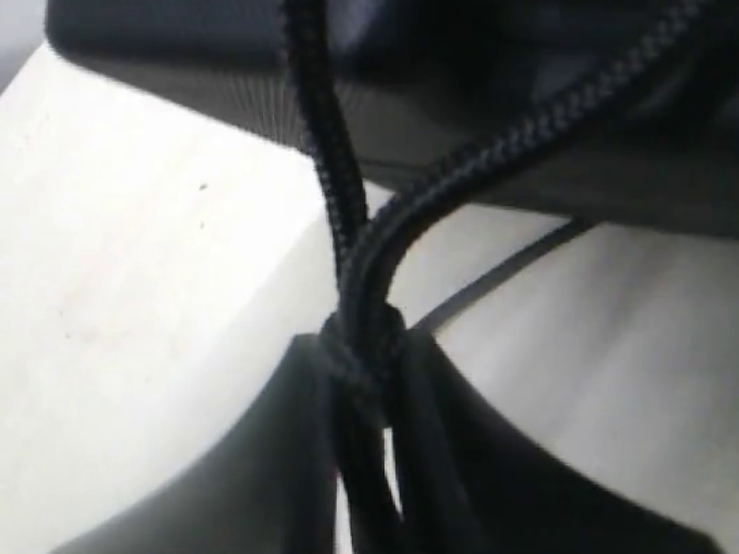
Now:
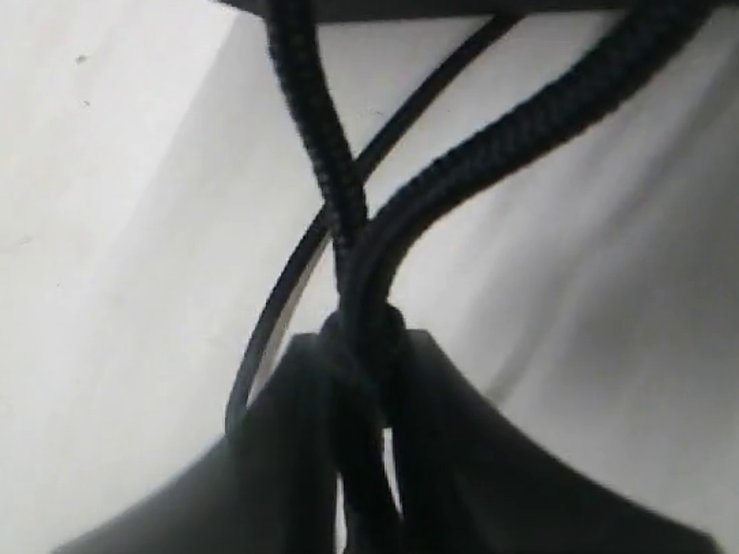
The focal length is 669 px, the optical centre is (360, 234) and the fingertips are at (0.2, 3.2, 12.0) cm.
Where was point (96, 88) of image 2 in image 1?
[210, 214]
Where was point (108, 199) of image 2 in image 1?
[207, 311]
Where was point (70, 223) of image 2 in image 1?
[168, 325]
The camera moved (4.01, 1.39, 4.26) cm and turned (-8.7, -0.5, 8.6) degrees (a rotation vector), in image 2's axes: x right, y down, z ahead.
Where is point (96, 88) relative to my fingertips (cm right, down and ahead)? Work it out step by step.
In image 1: (210, 214)
Lens distortion: small
Corrected for the turn = (210, 214) rotated by (8.7, 0.5, -8.6) degrees = (205, 134)
Shift in x = 205 - 96 = 109 px
Pixels from centre = 205 - 360 = -155 px
Depth = (focal length * move right - pixels from centre * move ahead) / shift = (669 * 4.01 - (-155) * 4.26) / 109 = (2682.69 - (-660.3)) / 109 = 3342.99 / 109 = 30.7 cm
Right of the camera = (x - centre x) * depth / focal length = (96 - 360) * 30.7 / 669 = -12.1 cm
Down from the camera = (y - centre y) * depth / focal length = (88 - 234) * 30.7 / 669 = -6.7 cm
Offset = (right, down, depth) - fingertips = (-12.1, -6.7, 30.7) - (0.2, 3.2, 12.0) = (-12.3, -9.9, 18.7) cm
Is that point where the fingertips would close? no
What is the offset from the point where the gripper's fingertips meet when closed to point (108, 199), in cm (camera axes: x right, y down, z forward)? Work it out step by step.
In image 1: (207, 311)
Lens distortion: small
Corrected for the turn = (207, 311) rotated by (8.7, 0.5, -8.6) degrees = (220, 231)
Shift in x = 220 - 108 = 112 px
Pixels from centre = 220 - 360 = -140 px
Depth = (focal length * move right - pixels from centre * move ahead) / shift = (669 * 4.01 - (-140) * 4.26) / 112 = (2682.69 - (-596.4)) / 112 = 3279.09 / 112 = 29.3 cm
Right of the camera = (x - centre x) * depth / focal length = (108 - 360) * 29.3 / 669 = -11.0 cm
Down from the camera = (y - centre y) * depth / focal length = (199 - 234) * 29.3 / 669 = -1.5 cm
Offset = (right, down, depth) - fingertips = (-11.0, -1.5, 29.3) - (0.2, 3.2, 12.0) = (-11.2, -4.7, 17.3) cm
Is that point where the fingertips would close? no
